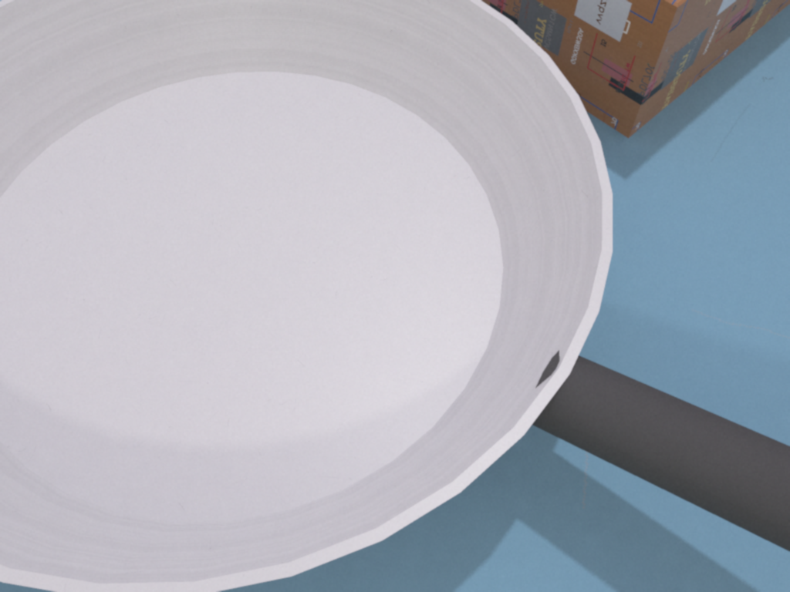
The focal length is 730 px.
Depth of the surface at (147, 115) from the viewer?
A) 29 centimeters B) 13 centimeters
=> A
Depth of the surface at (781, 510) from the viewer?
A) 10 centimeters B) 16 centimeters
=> B
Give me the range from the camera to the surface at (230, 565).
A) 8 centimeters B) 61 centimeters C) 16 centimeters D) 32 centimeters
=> C
